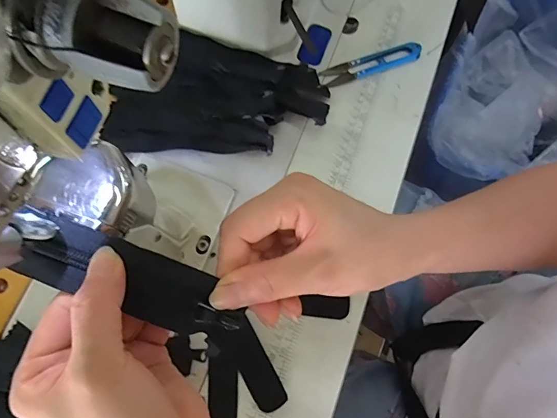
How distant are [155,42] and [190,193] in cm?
30.5

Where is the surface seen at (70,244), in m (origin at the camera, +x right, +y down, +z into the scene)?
(-0.104, 0.018, 0.207)

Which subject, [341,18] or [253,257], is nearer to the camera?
[253,257]

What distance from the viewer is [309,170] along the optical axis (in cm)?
40.8

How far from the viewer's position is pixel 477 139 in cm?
54.2

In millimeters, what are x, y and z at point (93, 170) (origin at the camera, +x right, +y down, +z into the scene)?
(-99, -21, 219)

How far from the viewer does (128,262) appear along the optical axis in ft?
0.680

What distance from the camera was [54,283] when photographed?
0.206m

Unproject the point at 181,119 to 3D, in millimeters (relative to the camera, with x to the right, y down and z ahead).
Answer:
(-96, -89, 404)

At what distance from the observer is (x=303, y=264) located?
20.8cm

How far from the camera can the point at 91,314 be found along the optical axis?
0.595ft

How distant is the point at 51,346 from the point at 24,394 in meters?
0.022

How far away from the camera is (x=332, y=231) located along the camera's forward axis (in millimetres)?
209

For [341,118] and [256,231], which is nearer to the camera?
[256,231]

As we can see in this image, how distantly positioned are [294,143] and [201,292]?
0.804ft

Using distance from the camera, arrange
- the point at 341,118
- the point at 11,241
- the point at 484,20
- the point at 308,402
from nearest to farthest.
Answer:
the point at 11,241 → the point at 308,402 → the point at 341,118 → the point at 484,20

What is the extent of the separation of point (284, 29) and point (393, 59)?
129mm

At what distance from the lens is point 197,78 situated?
0.414 meters

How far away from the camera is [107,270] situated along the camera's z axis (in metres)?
0.198

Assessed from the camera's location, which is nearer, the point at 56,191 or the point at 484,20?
the point at 56,191

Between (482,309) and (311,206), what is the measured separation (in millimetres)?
331

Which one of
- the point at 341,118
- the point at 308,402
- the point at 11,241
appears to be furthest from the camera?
the point at 341,118

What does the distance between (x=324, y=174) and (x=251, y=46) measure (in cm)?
15.8
